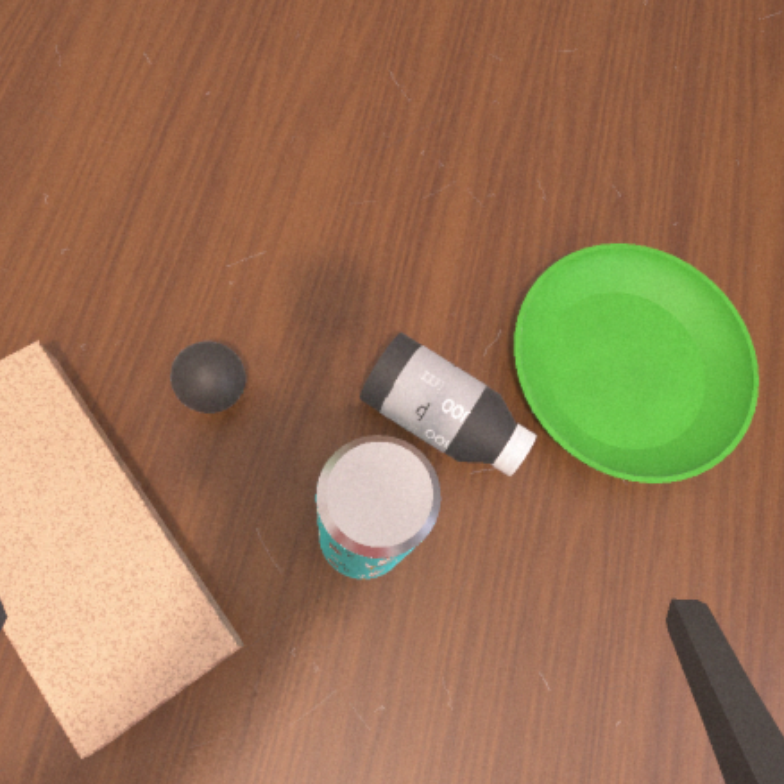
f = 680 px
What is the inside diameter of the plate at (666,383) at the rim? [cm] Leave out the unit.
16
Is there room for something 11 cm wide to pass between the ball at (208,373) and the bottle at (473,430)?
No
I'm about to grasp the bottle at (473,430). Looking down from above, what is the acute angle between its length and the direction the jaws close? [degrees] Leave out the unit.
31
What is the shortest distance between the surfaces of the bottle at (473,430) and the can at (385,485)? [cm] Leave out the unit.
4
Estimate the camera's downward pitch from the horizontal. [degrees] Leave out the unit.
70
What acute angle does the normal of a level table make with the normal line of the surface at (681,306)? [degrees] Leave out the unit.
29
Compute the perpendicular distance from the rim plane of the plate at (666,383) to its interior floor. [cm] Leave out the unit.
2
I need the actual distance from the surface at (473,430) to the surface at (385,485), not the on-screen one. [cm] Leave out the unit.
12
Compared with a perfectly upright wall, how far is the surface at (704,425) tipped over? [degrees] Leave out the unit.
61
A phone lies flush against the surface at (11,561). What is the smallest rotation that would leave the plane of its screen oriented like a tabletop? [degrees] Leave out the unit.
0
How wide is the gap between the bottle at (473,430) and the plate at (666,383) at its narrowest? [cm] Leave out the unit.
1
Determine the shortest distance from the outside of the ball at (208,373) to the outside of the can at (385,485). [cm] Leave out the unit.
8
